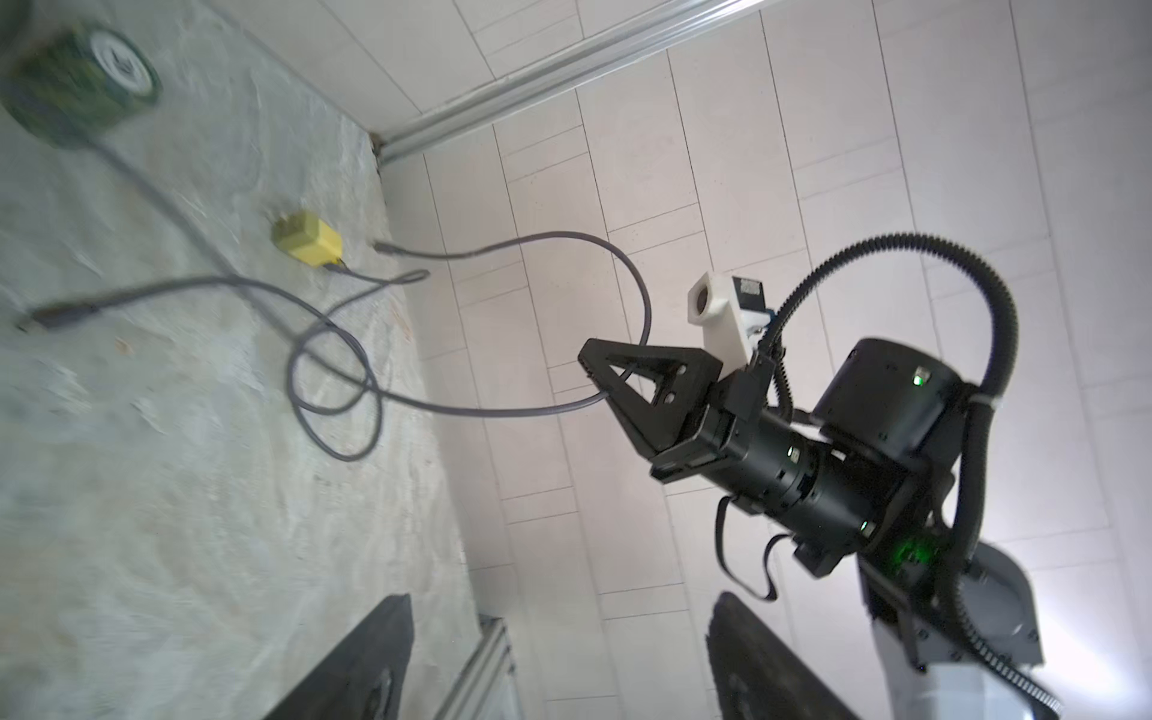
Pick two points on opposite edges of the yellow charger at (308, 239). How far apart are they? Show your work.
Real span ≈ 4.3 cm
Opposite edges: (297, 259), (320, 219)
Span in pixels = sqrt((320 - 297)^2 + (259 - 219)^2) = 46 px
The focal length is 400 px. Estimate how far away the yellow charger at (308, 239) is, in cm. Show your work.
Depth = focal length * real span / span in pixels = 400 * 4.3 / 46 = 37.4 cm
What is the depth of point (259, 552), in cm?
30.2
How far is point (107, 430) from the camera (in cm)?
23.4
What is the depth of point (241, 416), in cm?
31.1
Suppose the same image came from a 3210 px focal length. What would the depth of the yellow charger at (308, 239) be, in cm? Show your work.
Depth = focal length * real span / span in pixels = 3210 * 4.3 / 46 = 300.1 cm
